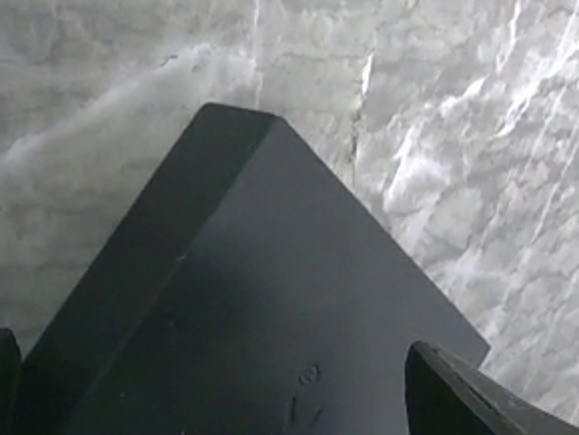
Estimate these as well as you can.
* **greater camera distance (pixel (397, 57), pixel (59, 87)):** pixel (397, 57)
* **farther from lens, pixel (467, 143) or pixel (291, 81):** pixel (467, 143)
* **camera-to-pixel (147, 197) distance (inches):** 6.2
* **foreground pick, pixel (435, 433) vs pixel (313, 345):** pixel (435, 433)
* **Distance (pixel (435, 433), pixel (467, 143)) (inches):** 4.6
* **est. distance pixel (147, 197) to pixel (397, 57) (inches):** 3.1
